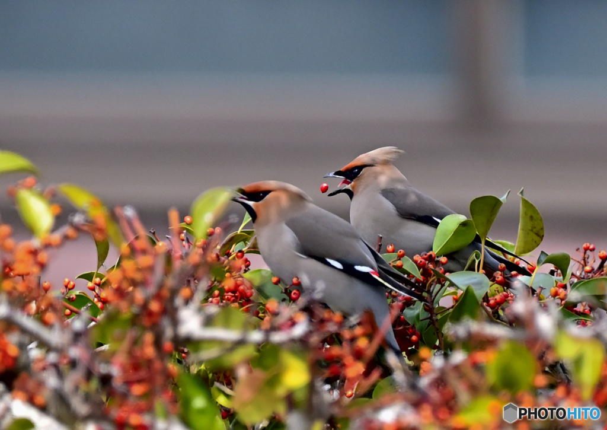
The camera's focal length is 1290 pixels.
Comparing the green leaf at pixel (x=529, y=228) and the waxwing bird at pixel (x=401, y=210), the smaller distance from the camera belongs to the green leaf.
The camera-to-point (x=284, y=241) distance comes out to 86.2 cm.
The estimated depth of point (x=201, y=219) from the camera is 66.5 cm.
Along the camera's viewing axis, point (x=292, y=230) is 87.7 cm out.
